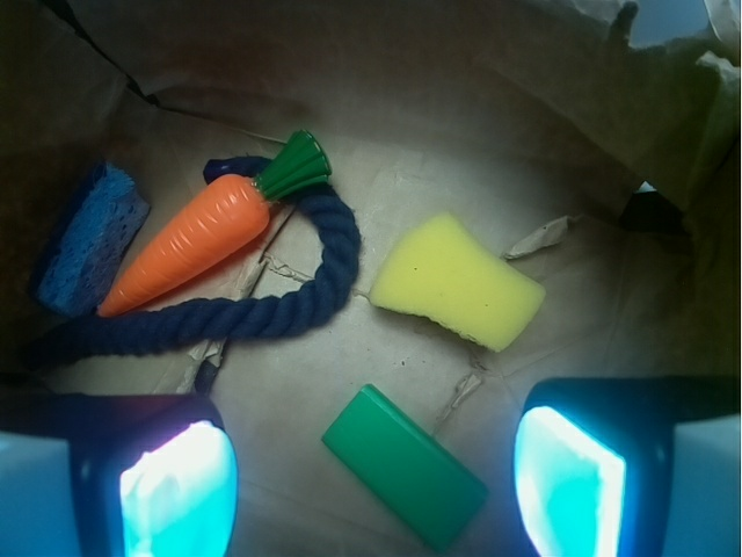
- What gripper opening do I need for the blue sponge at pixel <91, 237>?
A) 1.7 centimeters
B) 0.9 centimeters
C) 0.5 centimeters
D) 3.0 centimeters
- D
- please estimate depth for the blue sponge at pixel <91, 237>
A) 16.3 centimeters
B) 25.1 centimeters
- A
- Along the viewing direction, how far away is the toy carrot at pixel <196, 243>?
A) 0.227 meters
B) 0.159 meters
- B
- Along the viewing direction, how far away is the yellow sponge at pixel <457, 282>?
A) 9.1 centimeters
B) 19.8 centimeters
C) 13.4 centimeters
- C
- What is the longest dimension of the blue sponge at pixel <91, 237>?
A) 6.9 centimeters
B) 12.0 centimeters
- A
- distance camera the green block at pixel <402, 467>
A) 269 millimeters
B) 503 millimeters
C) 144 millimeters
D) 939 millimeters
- C
